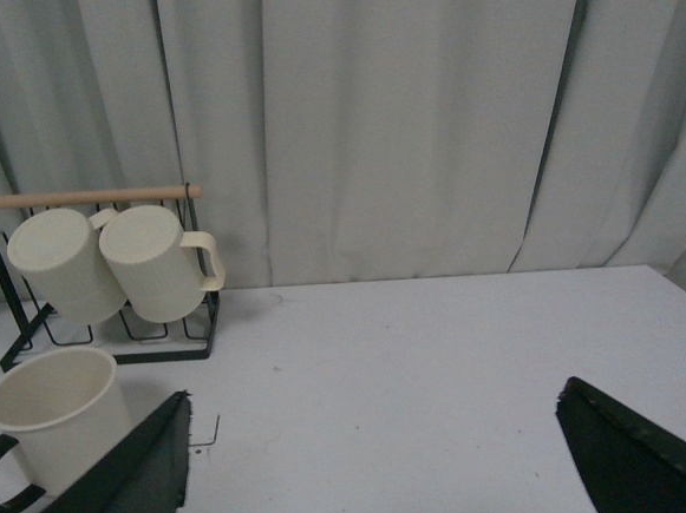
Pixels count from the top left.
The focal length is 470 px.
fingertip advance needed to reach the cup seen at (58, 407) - 22.3 centimeters.
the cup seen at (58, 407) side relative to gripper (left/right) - Left.
